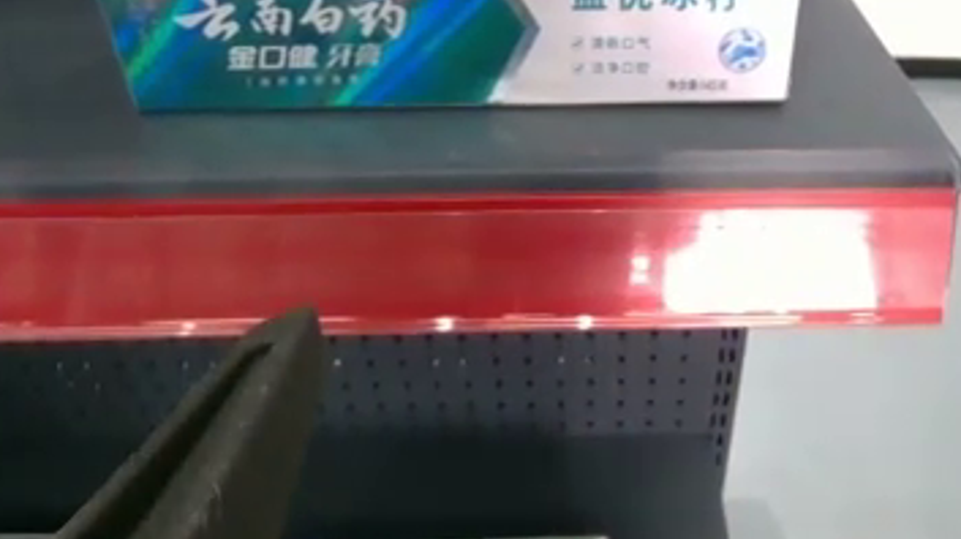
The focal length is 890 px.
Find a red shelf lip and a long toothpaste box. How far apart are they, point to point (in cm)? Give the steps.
Red shelf lip: at (161, 268), depth ≈ 26.3 cm
Long toothpaste box: at (428, 12), depth ≈ 27.4 cm
Offset across the image ≈ 11.1 cm
Depth offset = 27.4 − 26.3 = 1.1 cm
Total distance = √(offset across the image² + depth offset²) = √(11.1² + 1.1²) = 11.2 cm
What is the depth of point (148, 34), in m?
0.274
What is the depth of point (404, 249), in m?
0.264
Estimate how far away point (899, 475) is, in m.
1.625
